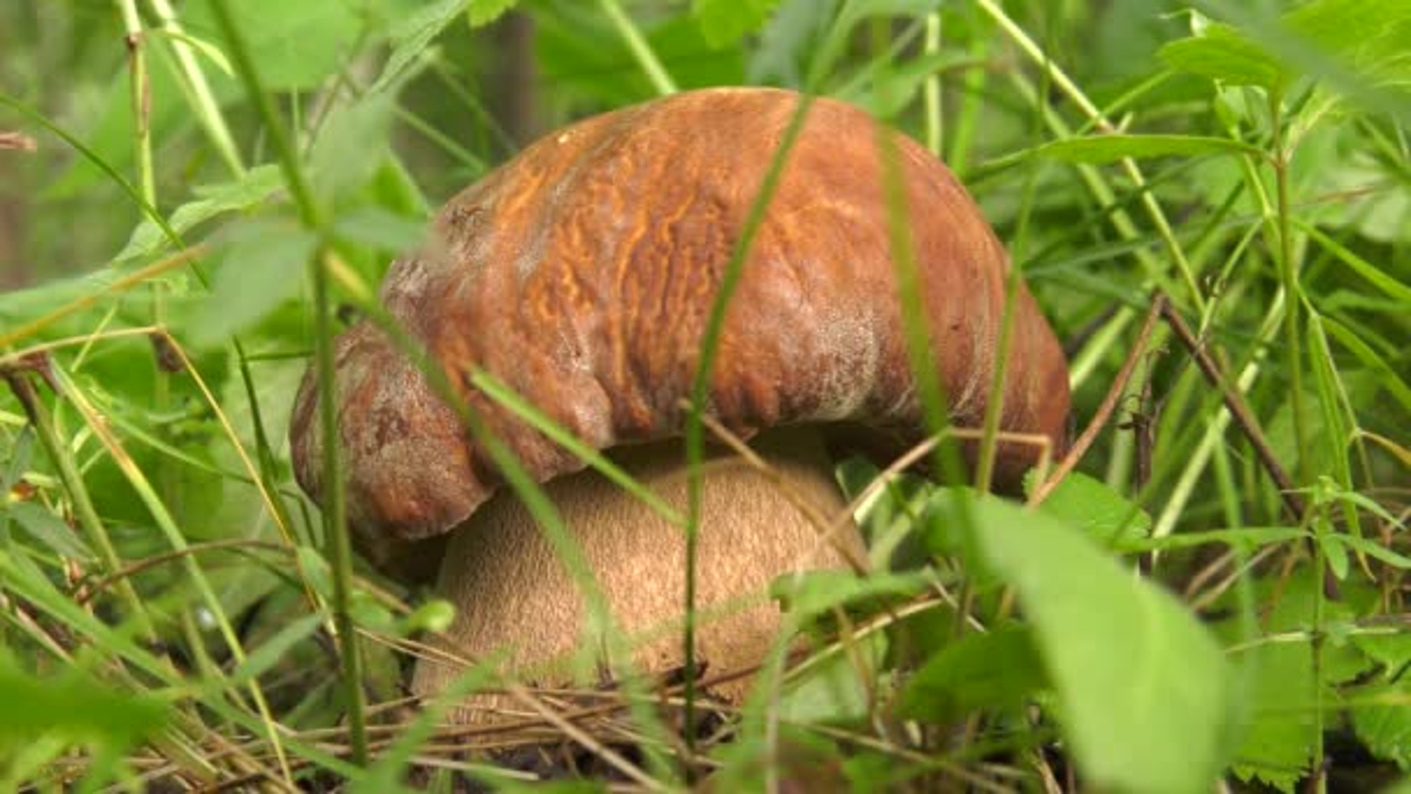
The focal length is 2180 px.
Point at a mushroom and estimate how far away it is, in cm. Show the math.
Location: (625, 374)
Edge pixels: (353, 528), (980, 214)
Span in the image = √((980 - 353)² + (528 - 214)²) = 701 px
Actual span ≈ 11.7 cm
Distance = focal length × actual span / span in the image = 2180 × 11.7 / 701 = 36.4 cm
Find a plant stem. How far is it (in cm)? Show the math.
Location: (1289, 291)
Edge pixels: (1275, 91), (1303, 481)
Span in the image = √((1303 - 1275)² + (481 - 91)²) = 391 px
Actual span ≈ 6.5 cm
Distance = focal length × actual span / span in the image = 2180 × 6.5 / 391 = 36.2 cm
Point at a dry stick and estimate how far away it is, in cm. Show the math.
Location: (1249, 432)
Edge pixels: (1168, 305), (1340, 597)
Span in the image = √((1340 - 1168)² + (597 - 305)²) = 339 px
Actual span ≈ 6.0 cm
Distance = focal length × actual span / span in the image = 2180 × 6.0 / 339 = 38.6 cm
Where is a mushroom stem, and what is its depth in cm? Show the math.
Location: (637, 569)
Edge pixels: (418, 662), (841, 504)
Span in the image = √((841 - 418)² + (662 - 504)²) = 452 px
Actual span ≈ 8.0 cm
Distance = focal length × actual span / span in the image = 2180 × 8.0 / 452 = 38.6 cm
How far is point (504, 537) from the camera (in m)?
0.39
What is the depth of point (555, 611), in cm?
38.4
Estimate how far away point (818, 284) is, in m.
0.35
